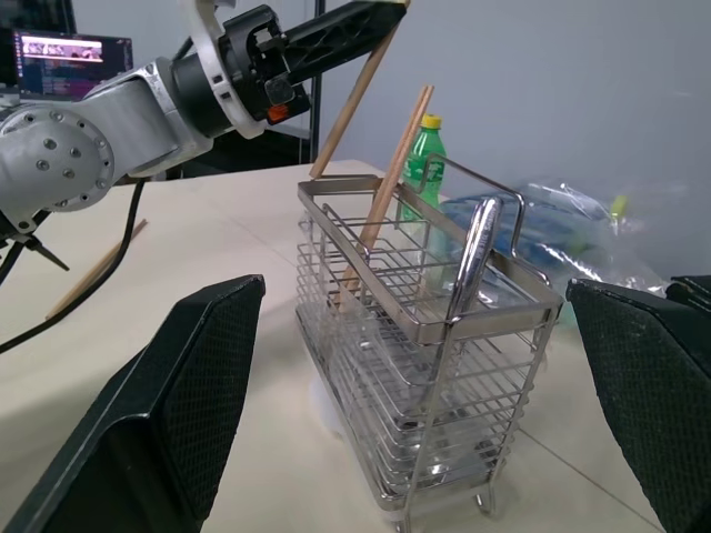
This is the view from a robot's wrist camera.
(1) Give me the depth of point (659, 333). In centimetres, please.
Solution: 6.9 cm
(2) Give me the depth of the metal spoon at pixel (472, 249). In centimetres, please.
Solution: 24.0 cm
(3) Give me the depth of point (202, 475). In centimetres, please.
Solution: 6.7 cm
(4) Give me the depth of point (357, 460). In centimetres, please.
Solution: 28.5 cm
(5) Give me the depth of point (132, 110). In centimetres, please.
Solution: 23.8 cm
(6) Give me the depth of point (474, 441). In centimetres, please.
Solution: 25.8 cm
